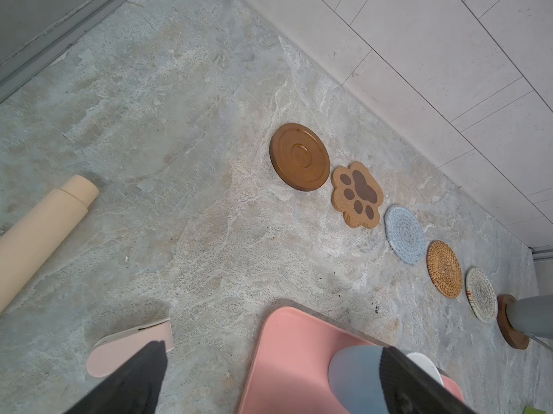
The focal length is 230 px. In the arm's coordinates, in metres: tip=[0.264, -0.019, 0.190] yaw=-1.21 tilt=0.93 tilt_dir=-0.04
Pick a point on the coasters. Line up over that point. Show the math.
Coasters: pixel (403, 233)
Going straight down, the gripper lands at: (198, 324)
Gap right in the picture ≈ 0.361 m
Gap up in the picture ≈ 0.138 m
Picture right, in the arm's axes = (cos(yaw), sin(yaw)) = (cos(-1.21), sin(-1.21)) = (0.353, -0.936)
Picture up, in the arm's axes = (-sin(yaw), cos(yaw)) = (0.936, 0.353)
Move = gap right × picture right + gap up × picture up = 0.361 × (0.353, -0.936) + 0.138 × (0.936, 0.353) = (0.257, -0.289) m
New position = tip + move = (0.264, -0.019) + (0.257, -0.289) = (0.521, -0.308) m
Length of the move = √(0.257² + (-0.289)²) = 0.387 m
Lined up before moving (within 0.02 m)? 0.387 ≥ 0.02, so no
